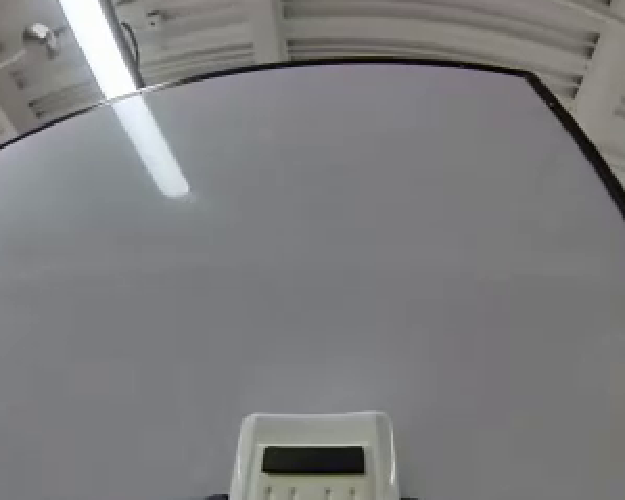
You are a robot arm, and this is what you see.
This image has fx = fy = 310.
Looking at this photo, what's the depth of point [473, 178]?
0.224 metres
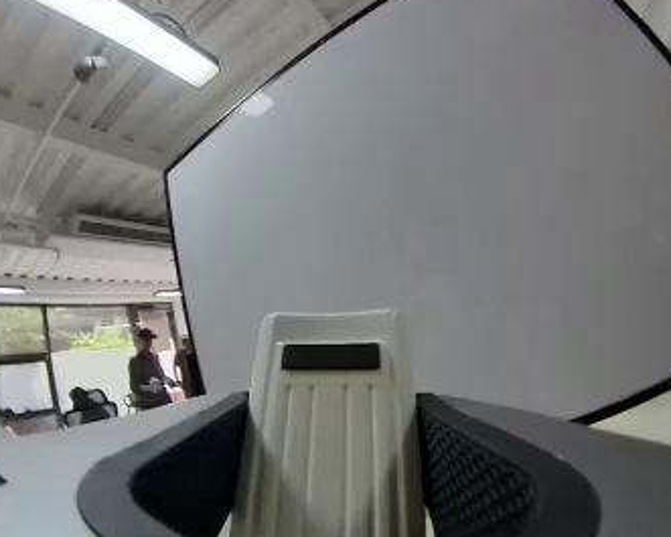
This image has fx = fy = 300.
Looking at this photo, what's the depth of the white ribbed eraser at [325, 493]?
0.077 metres
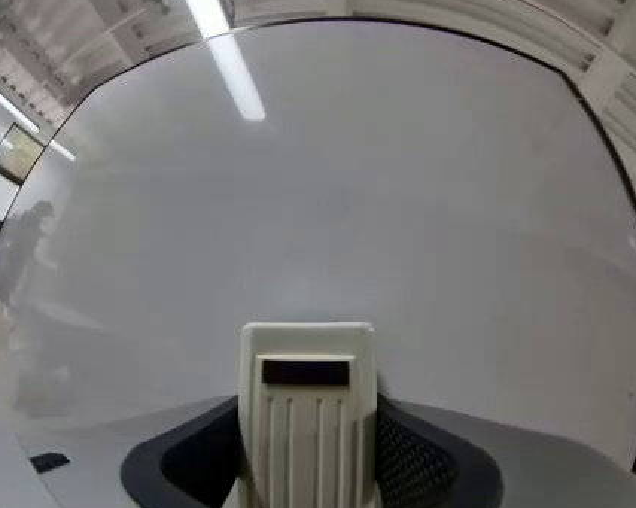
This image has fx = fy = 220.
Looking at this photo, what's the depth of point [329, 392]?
0.077 metres
